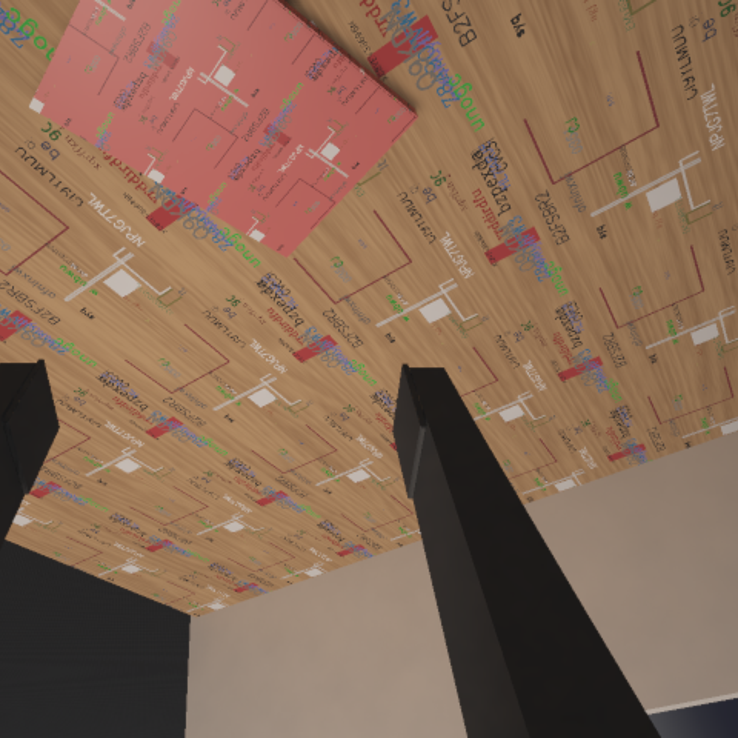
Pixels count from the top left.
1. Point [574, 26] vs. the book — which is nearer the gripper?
book
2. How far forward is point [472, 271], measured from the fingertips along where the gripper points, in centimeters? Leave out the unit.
33.8
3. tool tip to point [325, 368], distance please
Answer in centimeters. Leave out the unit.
43.0
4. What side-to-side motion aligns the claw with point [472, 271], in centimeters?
right: 15.6
